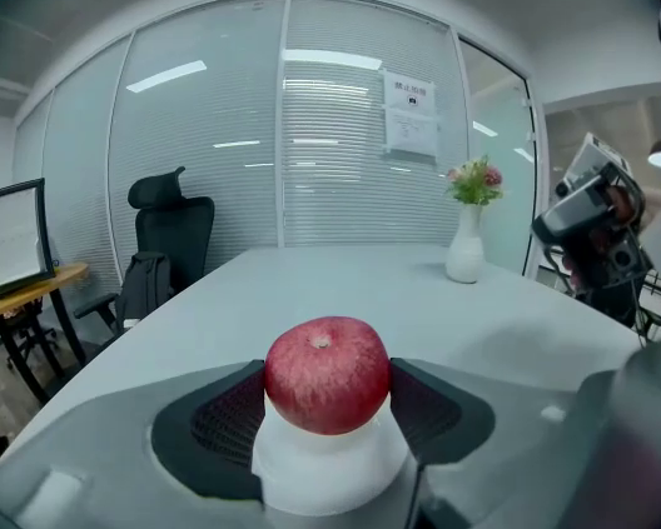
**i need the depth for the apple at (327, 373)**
7.3 cm

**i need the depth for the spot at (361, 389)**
7.1 cm

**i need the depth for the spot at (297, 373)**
7.5 cm

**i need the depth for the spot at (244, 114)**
75.3 cm

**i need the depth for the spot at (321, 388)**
7.0 cm

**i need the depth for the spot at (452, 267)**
44.5 cm

